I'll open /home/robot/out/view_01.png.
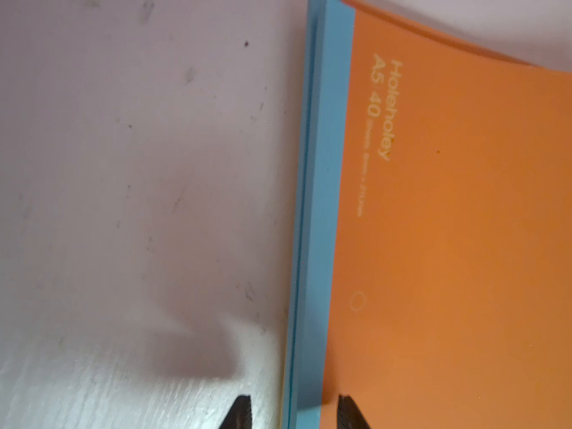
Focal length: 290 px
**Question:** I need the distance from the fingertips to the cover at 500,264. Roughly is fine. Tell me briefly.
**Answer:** Roughly 96 mm.

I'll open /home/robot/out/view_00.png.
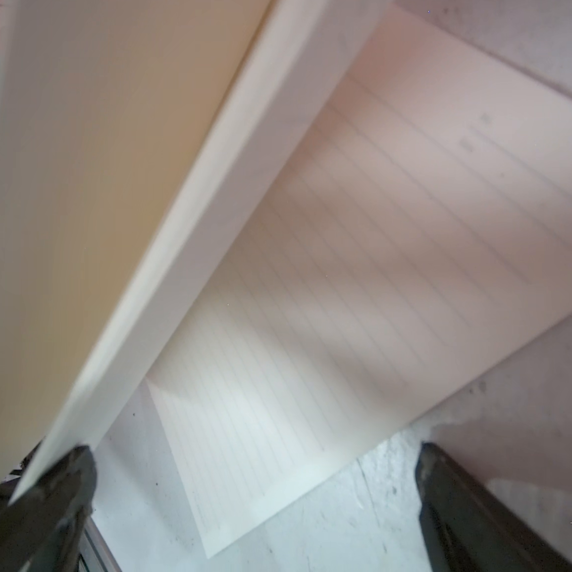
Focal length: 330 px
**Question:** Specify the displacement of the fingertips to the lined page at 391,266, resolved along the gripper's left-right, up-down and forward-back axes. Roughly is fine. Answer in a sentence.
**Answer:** You'd move 41 mm right, 43 mm up and 34 mm forward.

